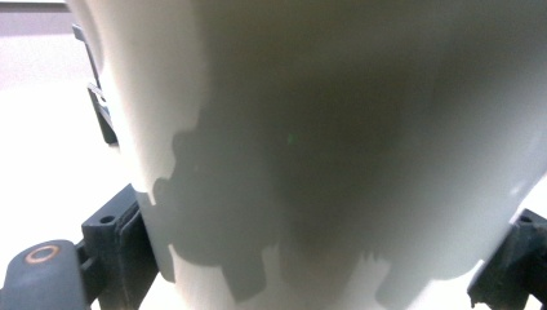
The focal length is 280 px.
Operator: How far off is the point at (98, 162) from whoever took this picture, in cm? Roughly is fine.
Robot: 24 centimetres
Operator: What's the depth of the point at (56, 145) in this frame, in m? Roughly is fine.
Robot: 0.26 metres
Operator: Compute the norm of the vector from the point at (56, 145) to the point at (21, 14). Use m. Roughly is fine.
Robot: 1.39 metres
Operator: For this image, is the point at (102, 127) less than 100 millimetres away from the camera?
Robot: no
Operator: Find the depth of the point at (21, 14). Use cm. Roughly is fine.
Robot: 118 centimetres
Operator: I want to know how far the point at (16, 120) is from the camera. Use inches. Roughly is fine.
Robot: 12 inches
